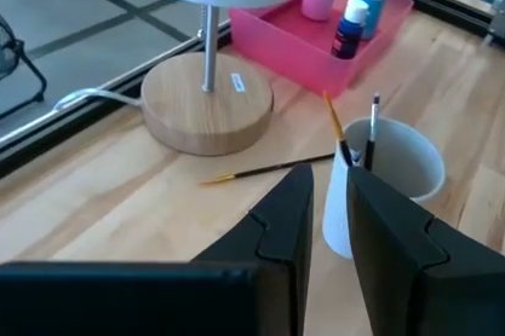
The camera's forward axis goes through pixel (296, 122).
Tell me the x, y and z of the white cup as seen from the camera, in inches, with x right, y forward, z up.
3.7, 12.9, -1.5
